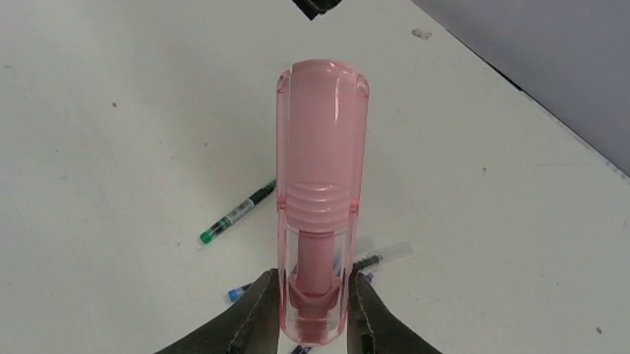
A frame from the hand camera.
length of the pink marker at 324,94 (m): 0.085
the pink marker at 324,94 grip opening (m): 0.024
